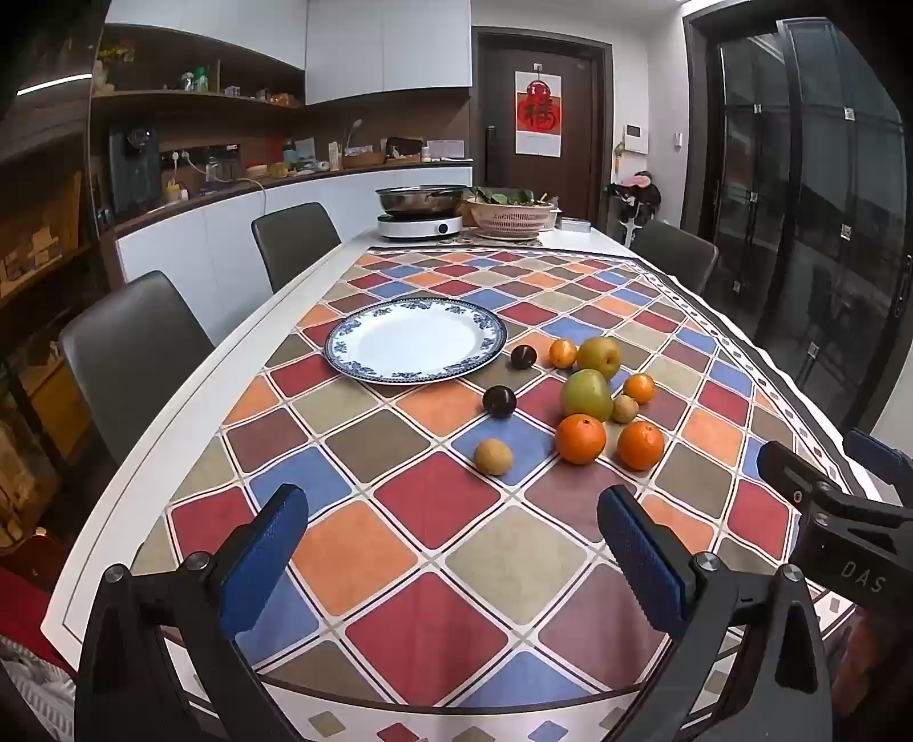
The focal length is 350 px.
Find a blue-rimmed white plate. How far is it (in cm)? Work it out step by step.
Pixel: (416, 341)
Opposite edges: (324, 352), (506, 329)
Apparent size = sqrt((506 - 324)**2 + (352 - 329)**2) = 183 px
Physical size ~ 21.8 cm
Depth = focal length * physical size / apparent size = 350 * 21.8 / 183 = 41.7 cm
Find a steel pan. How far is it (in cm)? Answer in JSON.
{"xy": [419, 212], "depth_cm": 87.6}
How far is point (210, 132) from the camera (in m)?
1.083
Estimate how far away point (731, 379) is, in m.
0.361
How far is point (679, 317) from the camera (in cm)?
51.2
